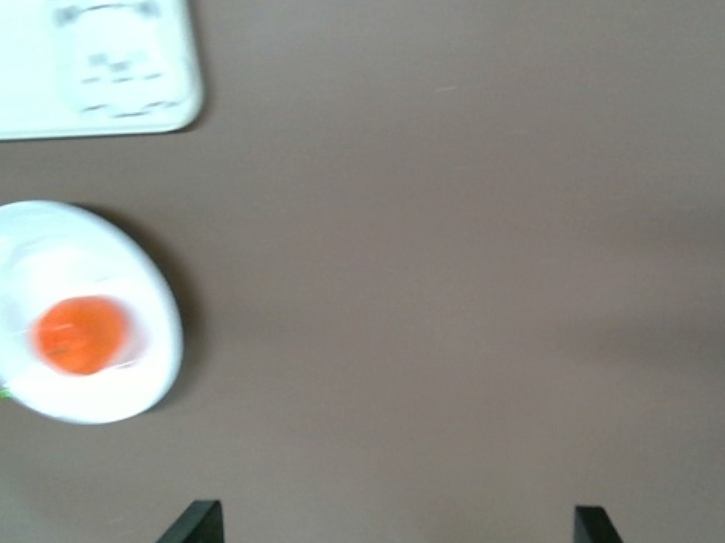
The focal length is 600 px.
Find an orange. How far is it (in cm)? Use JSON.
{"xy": [82, 336], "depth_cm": 53.9}
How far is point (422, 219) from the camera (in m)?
0.52
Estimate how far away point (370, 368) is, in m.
0.57
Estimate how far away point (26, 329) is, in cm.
60.1
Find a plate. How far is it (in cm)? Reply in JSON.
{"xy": [8, 262], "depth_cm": 56.6}
